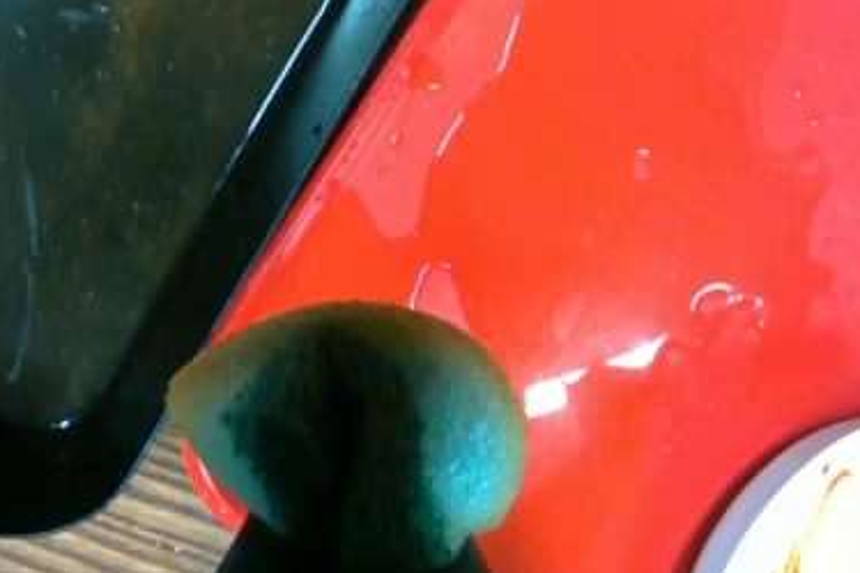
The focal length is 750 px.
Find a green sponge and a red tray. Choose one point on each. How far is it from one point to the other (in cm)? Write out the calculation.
Green sponge: pixel (346, 413), depth ≈ 7.5 cm
Red tray: pixel (739, 51), depth ≈ 25.0 cm
Difference across the image ≈ 15.1 cm
Depth difference = 25.0 - 7.5 = 17.5 cm
Total distance = √(difference across the image² + depth difference²) = √(15.1² + 17.5²) = 23.1 cm
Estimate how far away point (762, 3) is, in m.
0.25
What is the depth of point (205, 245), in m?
0.21
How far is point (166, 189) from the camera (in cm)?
20.4
